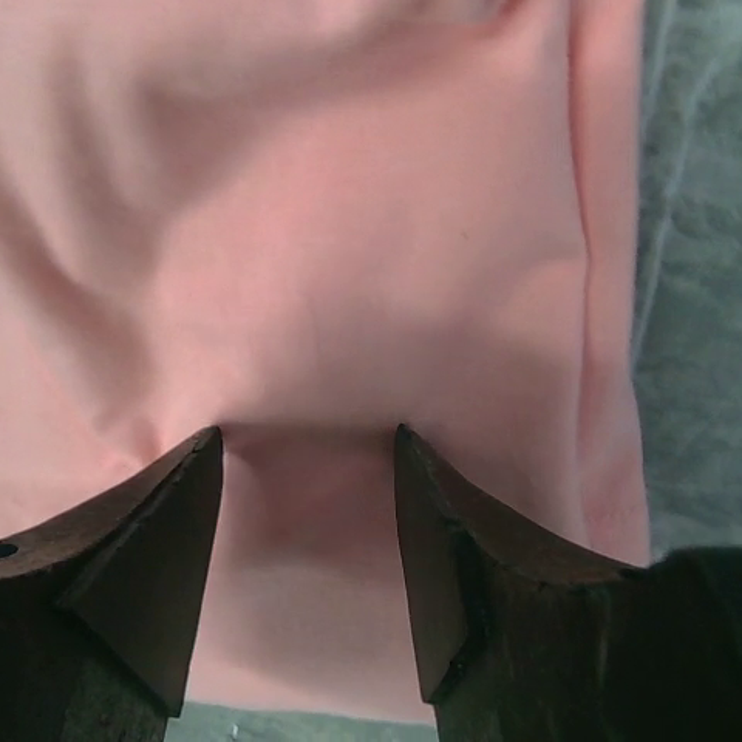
How deep is the cloth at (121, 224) relative to the fingertips, in the gripper's pointing direction, in millimeters? Reply in plain English.
Answer:
About 33 mm.
Within 20 mm, is the end effector aimed at the cloth?
Answer:
no
